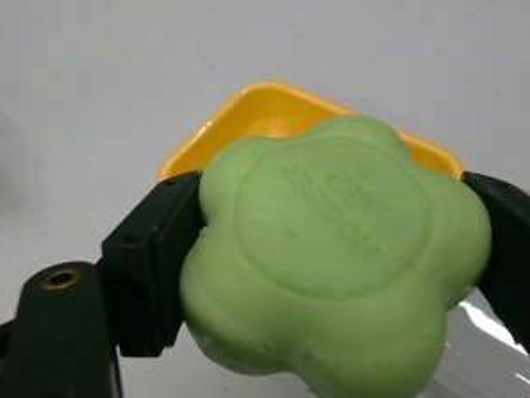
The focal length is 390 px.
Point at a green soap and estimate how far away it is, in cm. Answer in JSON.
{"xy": [338, 256], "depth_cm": 6.7}
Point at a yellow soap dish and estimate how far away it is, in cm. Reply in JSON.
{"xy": [273, 109], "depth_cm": 22.2}
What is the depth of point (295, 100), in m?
0.211
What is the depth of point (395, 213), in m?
0.072
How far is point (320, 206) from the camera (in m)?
0.072
